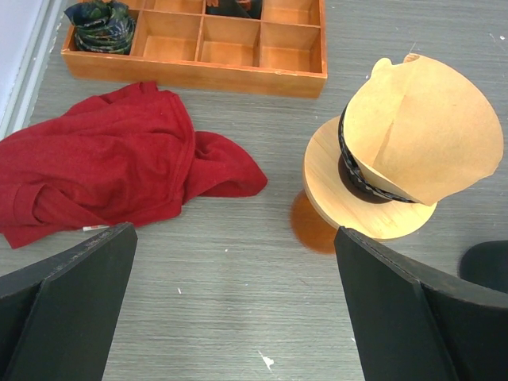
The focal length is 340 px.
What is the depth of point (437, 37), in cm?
55.2
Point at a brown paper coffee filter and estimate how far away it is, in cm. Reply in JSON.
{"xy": [422, 126], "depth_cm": 26.5}
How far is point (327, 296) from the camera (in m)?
0.391
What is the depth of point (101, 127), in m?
0.395
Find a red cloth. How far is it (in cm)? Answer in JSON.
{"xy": [109, 166], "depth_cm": 37.8}
